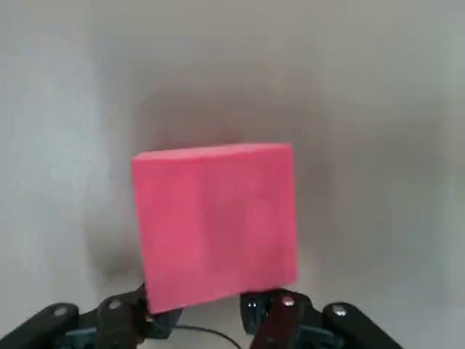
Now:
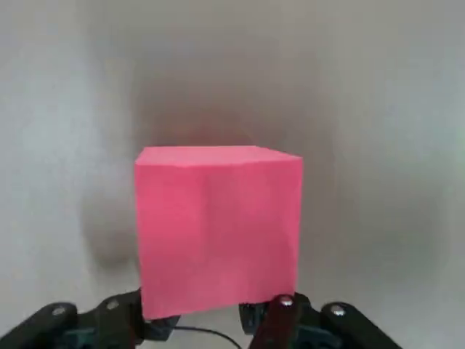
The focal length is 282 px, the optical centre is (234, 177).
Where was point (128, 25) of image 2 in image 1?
out of view
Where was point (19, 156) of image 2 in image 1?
out of view
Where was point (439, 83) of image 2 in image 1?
out of view
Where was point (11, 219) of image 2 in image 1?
out of view
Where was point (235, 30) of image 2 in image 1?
out of view
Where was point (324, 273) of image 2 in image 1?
[323, 132]
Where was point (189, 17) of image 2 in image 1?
out of view
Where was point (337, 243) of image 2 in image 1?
[335, 98]
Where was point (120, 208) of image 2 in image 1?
[100, 29]
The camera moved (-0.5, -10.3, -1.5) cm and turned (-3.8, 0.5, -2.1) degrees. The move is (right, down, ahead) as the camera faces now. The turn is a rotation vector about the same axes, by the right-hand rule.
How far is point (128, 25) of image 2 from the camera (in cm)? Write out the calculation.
In image 1: out of view, so can't triangulate
Depth: about 13.4 cm
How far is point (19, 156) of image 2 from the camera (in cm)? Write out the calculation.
In image 1: out of view, so can't triangulate
Depth: about 13.3 cm
